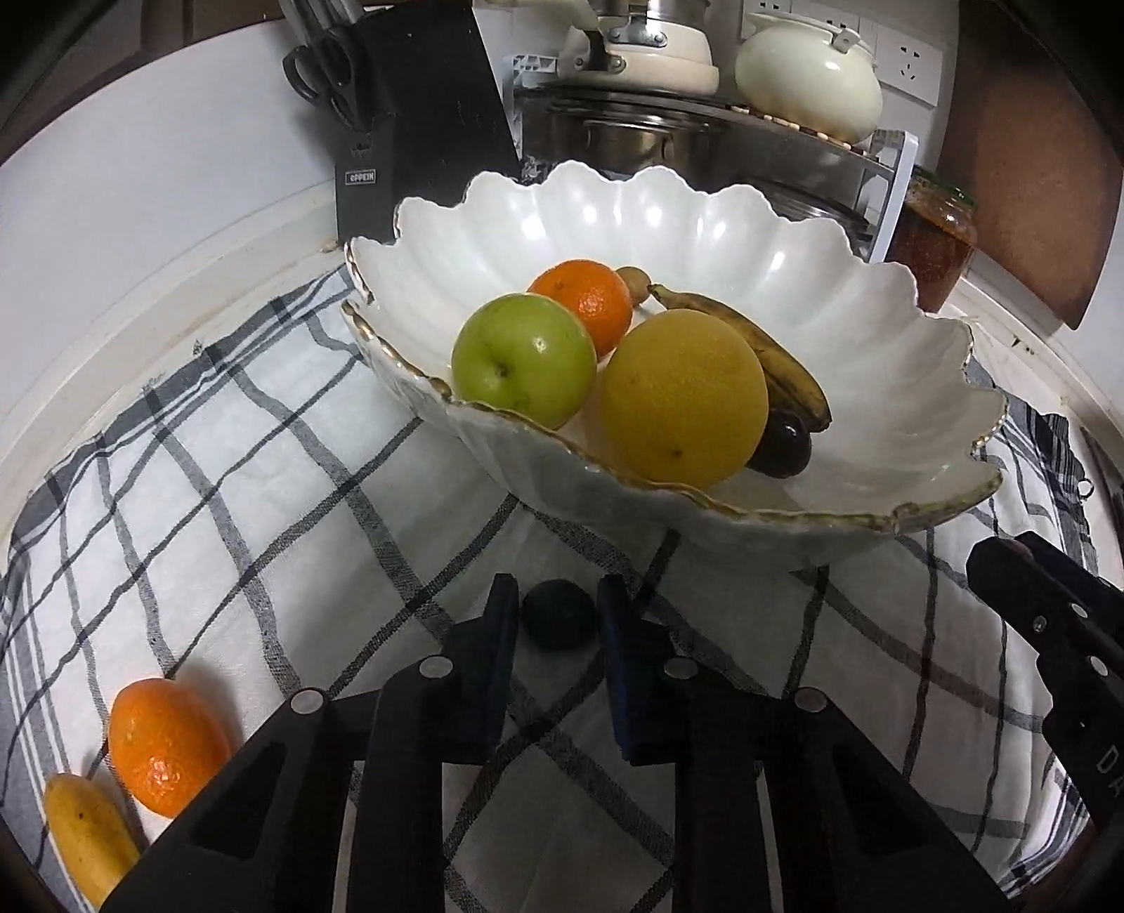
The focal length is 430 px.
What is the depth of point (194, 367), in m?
0.200
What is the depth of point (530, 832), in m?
0.084
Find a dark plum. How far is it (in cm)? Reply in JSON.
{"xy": [784, 447], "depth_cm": 13.8}
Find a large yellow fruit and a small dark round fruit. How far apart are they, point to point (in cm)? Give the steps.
Large yellow fruit: pixel (685, 401), depth ~ 11.0 cm
Small dark round fruit: pixel (560, 615), depth ~ 11.4 cm
Gap in the image plane ~ 6.7 cm
Depth gap = 11.4 - 11.0 = 0.4 cm
Distance = sqrt(gap in the image plane**2 + depth gap**2) = sqrt(6.7**2 + 0.4**2) = 6.7 cm
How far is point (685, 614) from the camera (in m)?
0.125
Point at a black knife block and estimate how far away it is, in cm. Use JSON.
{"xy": [422, 120], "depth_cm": 22.1}
